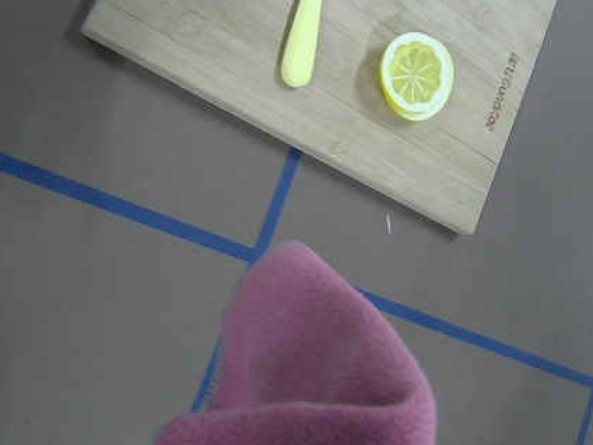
Operator: which of the surface at (418, 238) and the surface at (0, 122) does the camera see from farther away
Robot: the surface at (418, 238)
Operator: which of the surface at (291, 59) and the surface at (395, 276) does the camera see from farther away
Robot: the surface at (395, 276)
Operator: For this image, determine the depth of the surface at (523, 406). I need it in mm.
Robot: around 583 mm
Operator: Please tell me the depth of the surface at (484, 174) as seen from the camera. I need it in mm.
Robot: around 526 mm
Operator: What's the distance from my viewpoint to the surface at (484, 361)? I need it in mm.
Robot: around 557 mm
